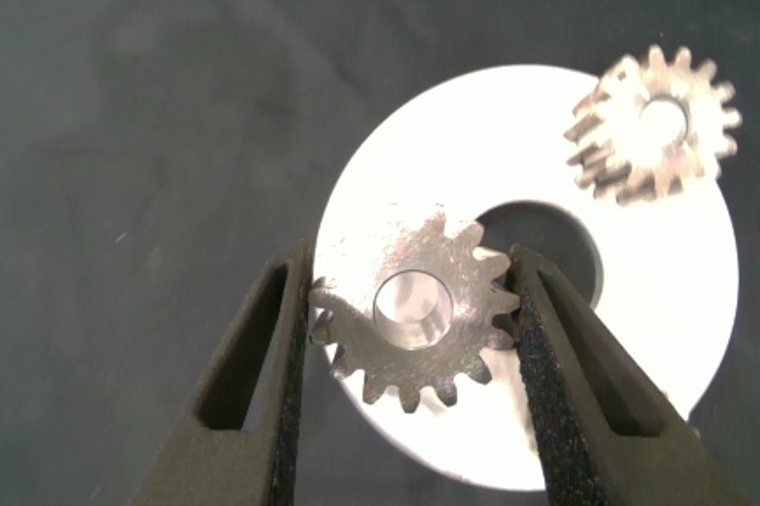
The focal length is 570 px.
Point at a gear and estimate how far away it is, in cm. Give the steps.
Location: (650, 139)
Endpoints: (626, 56), (674, 191)
Apparent size = sqrt((674 - 626)^2 + (191 - 56)^2) = 143 px
Actual size: about 4.3 cm
Depth = focal length * actual size / apparent size = 570 * 4.3 / 143 = 17.1 cm
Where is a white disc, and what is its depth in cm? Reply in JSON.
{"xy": [468, 151], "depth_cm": 19.4}
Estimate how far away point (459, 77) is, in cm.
19.3
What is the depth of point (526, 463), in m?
0.19
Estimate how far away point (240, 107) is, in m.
0.20
